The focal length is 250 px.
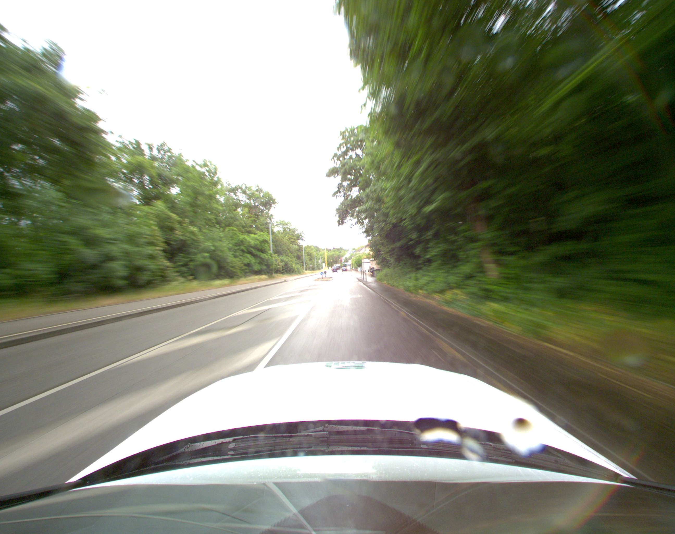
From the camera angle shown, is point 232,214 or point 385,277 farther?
point 232,214

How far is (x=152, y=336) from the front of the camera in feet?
19.1

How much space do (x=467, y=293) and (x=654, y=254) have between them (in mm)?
4507

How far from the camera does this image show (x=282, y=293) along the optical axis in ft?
51.5

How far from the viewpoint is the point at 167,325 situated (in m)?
7.16

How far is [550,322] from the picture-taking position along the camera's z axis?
4.45 metres

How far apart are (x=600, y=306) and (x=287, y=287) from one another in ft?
58.8

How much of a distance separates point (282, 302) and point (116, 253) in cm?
811

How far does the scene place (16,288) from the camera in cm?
893

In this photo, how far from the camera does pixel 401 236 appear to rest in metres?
14.8

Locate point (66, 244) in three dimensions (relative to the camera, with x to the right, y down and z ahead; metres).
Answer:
(-11.04, -0.84, 10.10)

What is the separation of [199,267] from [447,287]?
1848cm

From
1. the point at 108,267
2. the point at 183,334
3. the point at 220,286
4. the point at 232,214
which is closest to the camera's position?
the point at 183,334

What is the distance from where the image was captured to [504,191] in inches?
236

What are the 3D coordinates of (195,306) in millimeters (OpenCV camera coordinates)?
(-6273, 1725, 10789)

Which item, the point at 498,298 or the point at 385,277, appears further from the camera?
the point at 385,277

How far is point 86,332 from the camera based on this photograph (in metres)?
6.57

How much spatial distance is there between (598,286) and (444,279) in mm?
5000

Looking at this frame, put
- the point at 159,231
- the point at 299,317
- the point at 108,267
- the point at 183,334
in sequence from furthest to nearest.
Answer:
the point at 159,231 → the point at 108,267 → the point at 299,317 → the point at 183,334

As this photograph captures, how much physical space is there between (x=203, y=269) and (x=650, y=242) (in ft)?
74.1

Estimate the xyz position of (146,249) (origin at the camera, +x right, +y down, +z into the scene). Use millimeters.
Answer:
(-10725, -867, 13829)

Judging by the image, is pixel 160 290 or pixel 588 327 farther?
pixel 160 290

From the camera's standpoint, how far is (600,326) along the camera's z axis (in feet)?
11.1
